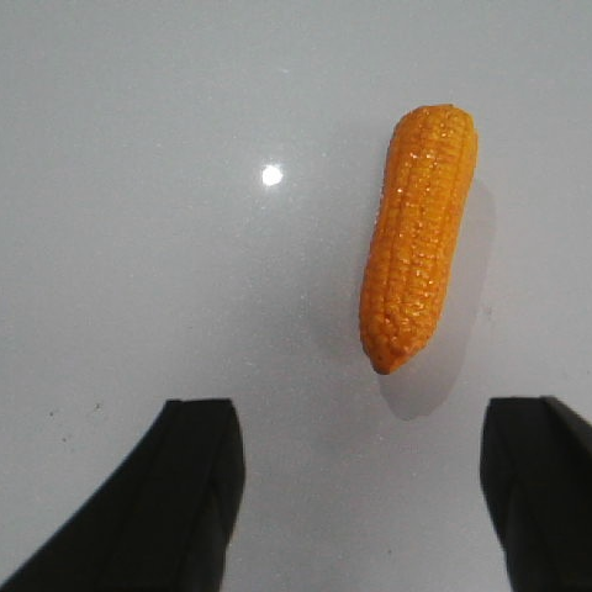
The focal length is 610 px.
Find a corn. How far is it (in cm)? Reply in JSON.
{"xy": [431, 160], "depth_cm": 28.5}
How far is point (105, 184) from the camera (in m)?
0.348
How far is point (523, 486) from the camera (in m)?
0.090
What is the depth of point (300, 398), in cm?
29.5
